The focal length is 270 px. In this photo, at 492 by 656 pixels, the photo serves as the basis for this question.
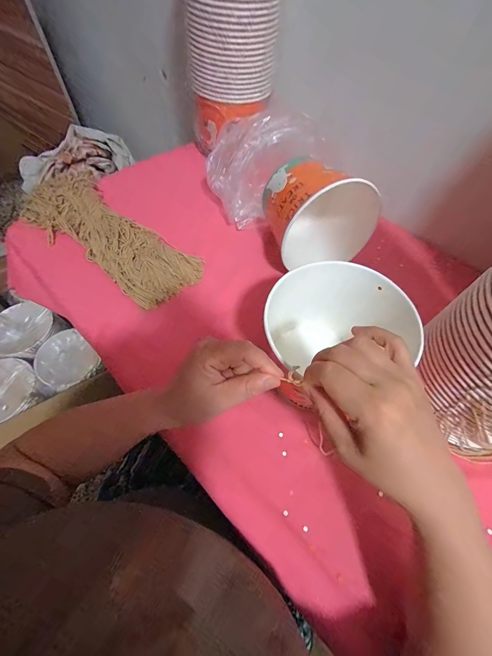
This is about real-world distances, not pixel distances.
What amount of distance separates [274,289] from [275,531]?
269 mm

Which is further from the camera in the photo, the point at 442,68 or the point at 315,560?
the point at 442,68

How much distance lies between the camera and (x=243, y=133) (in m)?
0.486

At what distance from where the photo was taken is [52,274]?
557 millimetres

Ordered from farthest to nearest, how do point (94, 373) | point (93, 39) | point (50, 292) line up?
point (93, 39) → point (94, 373) → point (50, 292)

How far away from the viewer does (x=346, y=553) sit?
287 mm

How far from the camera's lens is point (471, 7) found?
35.4cm

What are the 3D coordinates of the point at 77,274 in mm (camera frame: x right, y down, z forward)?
(-351, -112, 571)

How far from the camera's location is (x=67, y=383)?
26.40 inches

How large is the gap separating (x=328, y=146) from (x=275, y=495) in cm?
52.8

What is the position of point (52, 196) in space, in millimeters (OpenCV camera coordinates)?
(-351, -237, 494)

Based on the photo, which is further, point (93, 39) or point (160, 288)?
point (93, 39)

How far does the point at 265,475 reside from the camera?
1.096ft

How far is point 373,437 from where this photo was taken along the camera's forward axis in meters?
0.171

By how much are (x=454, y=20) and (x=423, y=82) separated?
6.5cm

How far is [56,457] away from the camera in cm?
28.9

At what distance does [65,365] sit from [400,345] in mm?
717

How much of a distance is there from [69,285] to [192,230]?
1.181 ft

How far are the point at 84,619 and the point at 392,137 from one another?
2.312 feet

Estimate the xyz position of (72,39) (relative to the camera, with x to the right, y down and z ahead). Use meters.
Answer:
(-0.641, -1.065, 1.012)

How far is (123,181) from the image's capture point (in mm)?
621

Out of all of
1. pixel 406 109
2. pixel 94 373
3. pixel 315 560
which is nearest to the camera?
pixel 315 560
